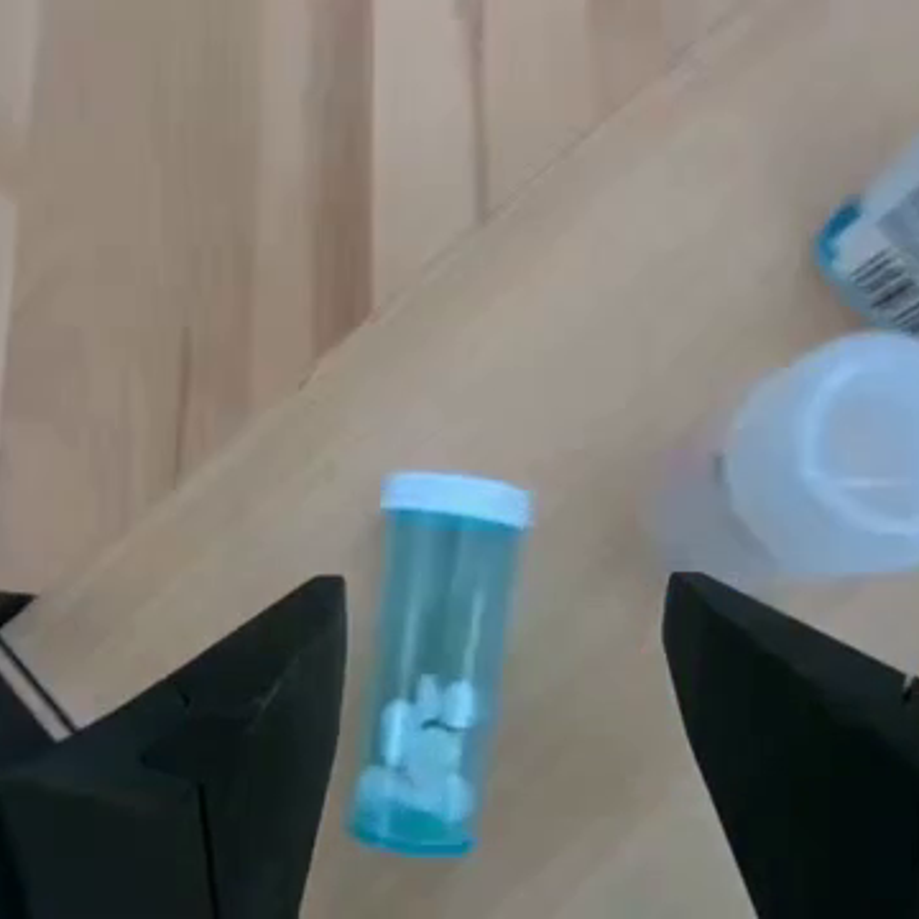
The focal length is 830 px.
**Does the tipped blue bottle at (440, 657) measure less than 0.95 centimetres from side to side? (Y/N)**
N

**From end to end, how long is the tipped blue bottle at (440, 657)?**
6.2 centimetres

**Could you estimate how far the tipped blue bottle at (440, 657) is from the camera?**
13.8 centimetres

